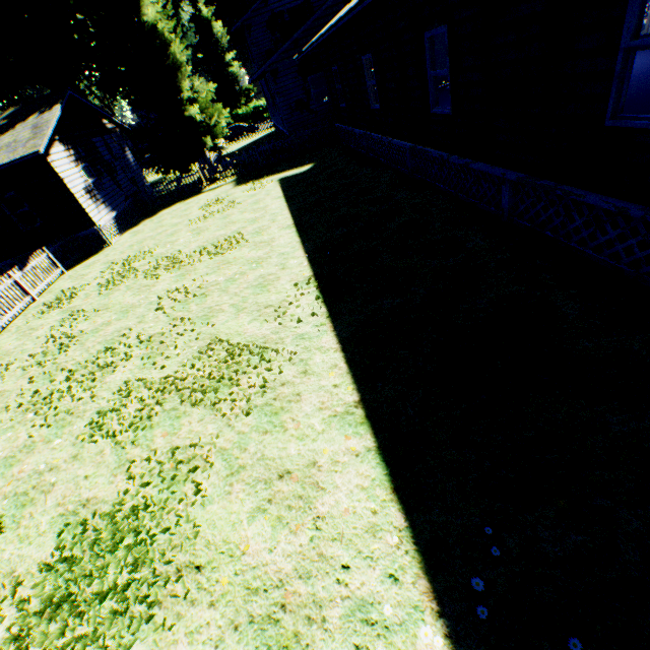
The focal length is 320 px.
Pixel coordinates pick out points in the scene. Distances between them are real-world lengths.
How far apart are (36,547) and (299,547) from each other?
366 cm

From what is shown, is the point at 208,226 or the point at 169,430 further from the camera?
the point at 208,226

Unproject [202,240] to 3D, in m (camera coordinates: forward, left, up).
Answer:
(12.58, 4.74, 3.28)

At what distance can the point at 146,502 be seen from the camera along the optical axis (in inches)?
167

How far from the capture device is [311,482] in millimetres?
3791

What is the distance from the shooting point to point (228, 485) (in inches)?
161

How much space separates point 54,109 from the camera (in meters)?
15.1

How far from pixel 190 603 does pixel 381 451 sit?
8.01ft

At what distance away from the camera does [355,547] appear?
316 cm

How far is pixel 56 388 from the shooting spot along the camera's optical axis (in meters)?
7.14

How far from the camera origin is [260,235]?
1103 centimetres

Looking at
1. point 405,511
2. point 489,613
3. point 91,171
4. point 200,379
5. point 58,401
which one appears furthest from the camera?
point 91,171

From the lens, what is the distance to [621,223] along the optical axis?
15.2 ft

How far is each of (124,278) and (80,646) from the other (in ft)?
36.1

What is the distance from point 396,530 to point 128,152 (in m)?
27.7

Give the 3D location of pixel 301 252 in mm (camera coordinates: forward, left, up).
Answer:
(8938, 656, 1997)

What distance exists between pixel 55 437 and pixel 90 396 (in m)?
0.85

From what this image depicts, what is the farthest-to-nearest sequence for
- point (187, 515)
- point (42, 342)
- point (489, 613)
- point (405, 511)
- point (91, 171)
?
point (91, 171), point (42, 342), point (187, 515), point (405, 511), point (489, 613)

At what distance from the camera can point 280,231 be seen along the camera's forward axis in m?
10.7

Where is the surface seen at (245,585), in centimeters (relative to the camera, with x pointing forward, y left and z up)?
(319, 78, -256)

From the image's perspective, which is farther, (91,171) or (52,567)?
(91,171)

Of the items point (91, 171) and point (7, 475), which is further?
point (91, 171)

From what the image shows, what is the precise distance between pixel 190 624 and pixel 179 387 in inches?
141
